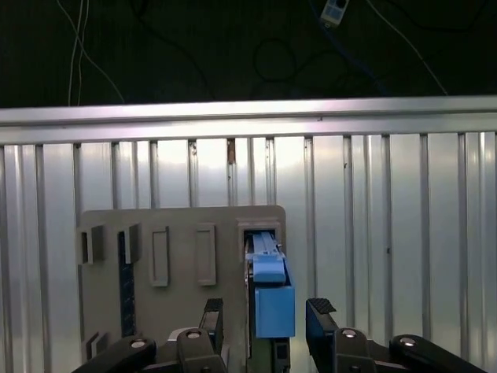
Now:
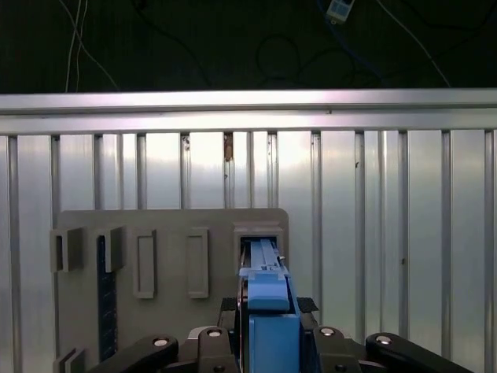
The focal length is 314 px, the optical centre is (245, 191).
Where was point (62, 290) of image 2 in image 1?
[86, 281]
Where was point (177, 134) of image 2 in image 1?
[185, 141]
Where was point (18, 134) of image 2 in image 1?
[44, 143]
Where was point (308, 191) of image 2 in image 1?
[302, 190]
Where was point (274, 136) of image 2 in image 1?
[272, 141]
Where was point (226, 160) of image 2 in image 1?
[229, 163]
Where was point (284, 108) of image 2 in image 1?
[280, 117]
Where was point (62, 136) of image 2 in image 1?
[83, 144]
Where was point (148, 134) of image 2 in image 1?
[159, 142]
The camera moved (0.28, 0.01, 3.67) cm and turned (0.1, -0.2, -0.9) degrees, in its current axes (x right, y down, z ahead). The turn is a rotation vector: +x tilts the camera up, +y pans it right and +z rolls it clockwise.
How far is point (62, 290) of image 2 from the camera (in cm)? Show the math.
Same point in image 1: (86, 281)
Lens distortion: small
With the camera's turn undone = (86, 281) rotated by (-0.1, 0.2, 0.9) degrees = (86, 279)
Disparity in x = 86 - 62 = 24 px
Pixels from centre = 86 - 245 = -159 px
Depth = (focal length × move right - pixels from centre × move ahead) / disparity = (314 × 0.28 - (-159) × 3.67) / 24 = (87.92 - (-583.53)) / 24 = 671.45 / 24 = 28.0 cm
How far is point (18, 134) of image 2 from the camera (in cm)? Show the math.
Same point in image 1: (44, 143)
Lens distortion: small
With the camera's turn undone = (44, 143) rotated by (-0.1, 0.2, 0.9) degrees = (46, 141)
Disparity in x = 46 - 18 = 28 px
Pixels from centre = 46 - 245 = -199 px
Depth = (focal length × move right - pixels from centre × move ahead) / disparity = (314 × 0.28 - (-199) × 3.67) / 28 = (87.92 - (-730.33)) / 28 = 818.25 / 28 = 29.2 cm
